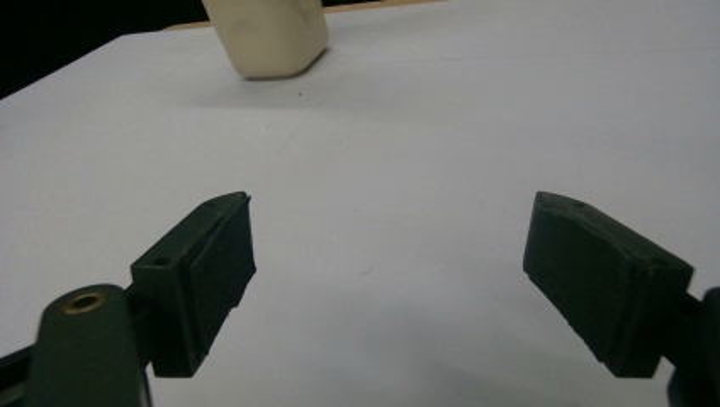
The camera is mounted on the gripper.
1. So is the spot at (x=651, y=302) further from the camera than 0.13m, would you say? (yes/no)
No
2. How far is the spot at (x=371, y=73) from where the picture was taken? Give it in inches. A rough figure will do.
Approx. 12in
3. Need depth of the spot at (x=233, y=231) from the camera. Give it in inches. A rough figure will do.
Approx. 3in
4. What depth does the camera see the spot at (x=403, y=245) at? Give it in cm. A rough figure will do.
Approx. 17cm
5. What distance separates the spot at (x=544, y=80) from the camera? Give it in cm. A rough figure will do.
Approx. 24cm
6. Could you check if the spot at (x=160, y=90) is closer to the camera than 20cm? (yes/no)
No
